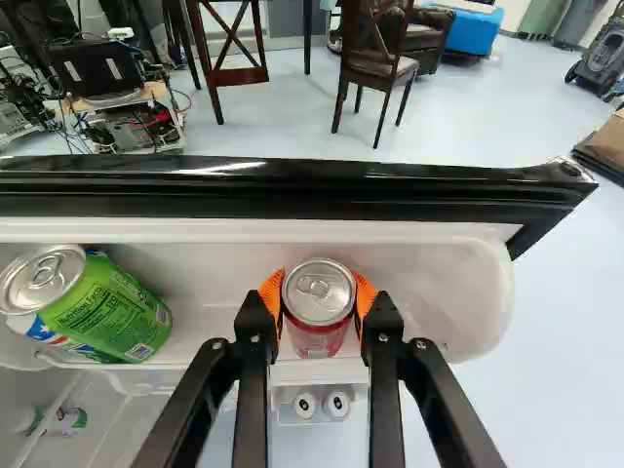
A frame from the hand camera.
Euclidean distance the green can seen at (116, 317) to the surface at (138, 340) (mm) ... 40
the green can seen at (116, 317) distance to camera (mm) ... 167
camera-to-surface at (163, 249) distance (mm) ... 178
